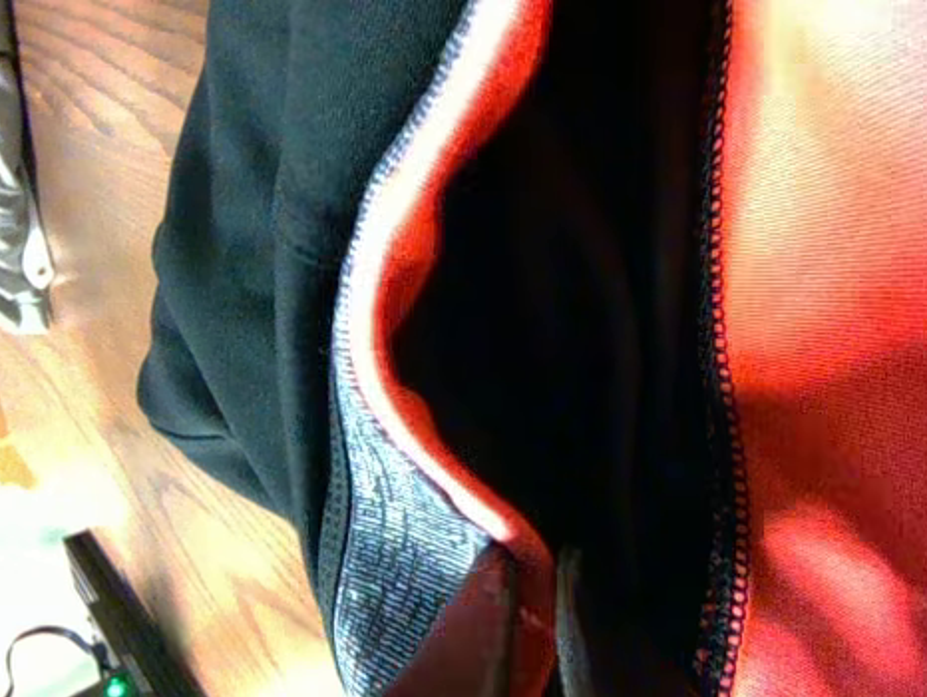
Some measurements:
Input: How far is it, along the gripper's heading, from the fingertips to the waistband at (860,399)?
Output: About 1.0 centimetres, forward only.
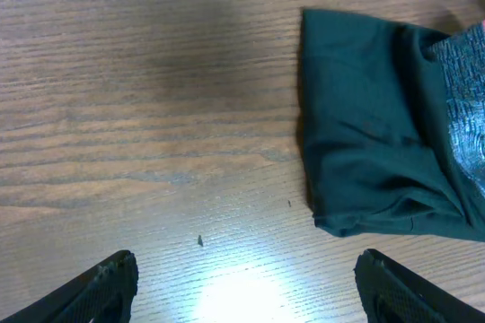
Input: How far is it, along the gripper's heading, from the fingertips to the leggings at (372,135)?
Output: About 16.7 centimetres, forward only.
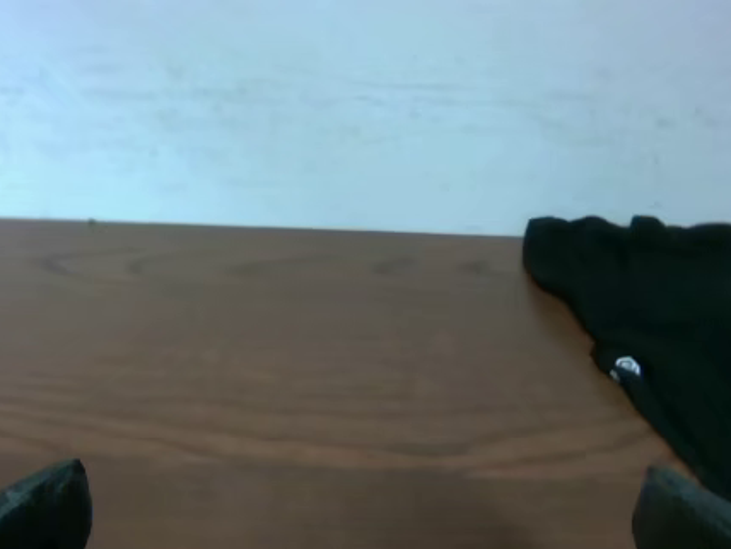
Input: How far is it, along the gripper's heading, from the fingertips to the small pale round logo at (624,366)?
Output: About 26.6 centimetres, forward only.
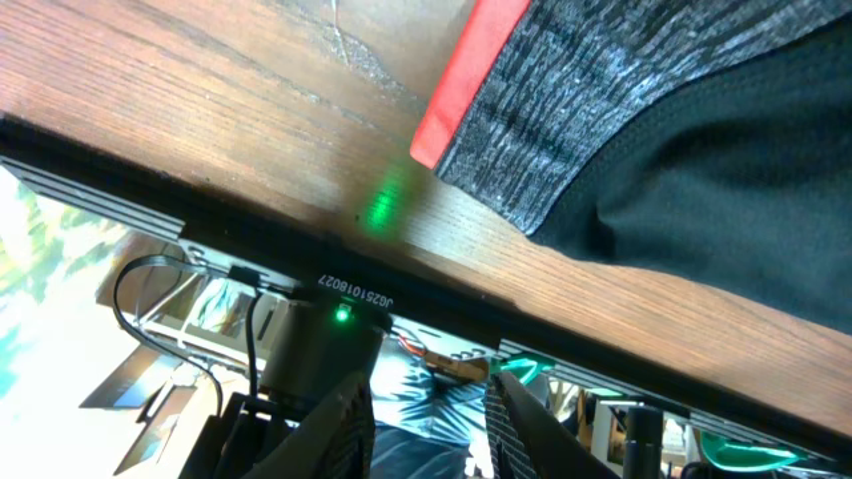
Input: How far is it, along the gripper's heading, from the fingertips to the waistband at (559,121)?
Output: About 4.3 centimetres, forward only.
